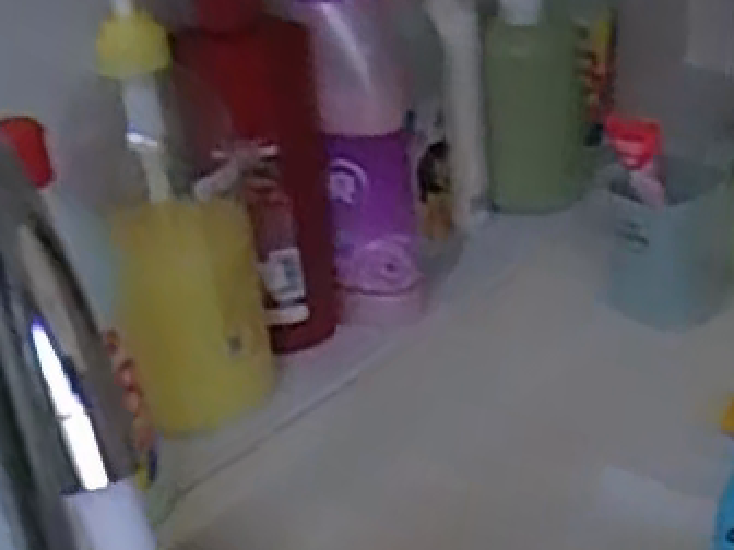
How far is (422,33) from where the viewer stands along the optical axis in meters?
0.803

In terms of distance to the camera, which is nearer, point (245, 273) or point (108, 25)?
point (108, 25)

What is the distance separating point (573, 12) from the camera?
91.7 cm

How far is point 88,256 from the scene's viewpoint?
70.8 cm

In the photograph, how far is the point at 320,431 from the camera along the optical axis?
70.8 centimetres

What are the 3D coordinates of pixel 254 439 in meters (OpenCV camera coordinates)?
(-0.059, 0.086, 0.706)

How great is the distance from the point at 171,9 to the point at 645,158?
31.6 cm

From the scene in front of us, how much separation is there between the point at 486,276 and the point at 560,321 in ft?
0.186

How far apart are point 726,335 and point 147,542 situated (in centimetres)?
64.4

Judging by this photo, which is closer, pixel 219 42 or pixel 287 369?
pixel 219 42

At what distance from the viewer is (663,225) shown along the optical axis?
865 millimetres

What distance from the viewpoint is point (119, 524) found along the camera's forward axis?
1.084 feet

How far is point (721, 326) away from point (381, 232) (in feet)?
0.854

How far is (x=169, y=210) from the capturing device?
69.1cm

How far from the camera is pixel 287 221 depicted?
758 millimetres

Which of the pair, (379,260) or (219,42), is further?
(379,260)

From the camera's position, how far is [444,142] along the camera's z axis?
84.0 cm

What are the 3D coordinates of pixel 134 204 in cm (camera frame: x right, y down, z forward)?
(-11.8, -3.6, 69.1)

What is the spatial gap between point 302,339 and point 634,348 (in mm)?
230

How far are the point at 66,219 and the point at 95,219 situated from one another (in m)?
0.014

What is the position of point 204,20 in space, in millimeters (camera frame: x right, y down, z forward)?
(-84, -131, 708)
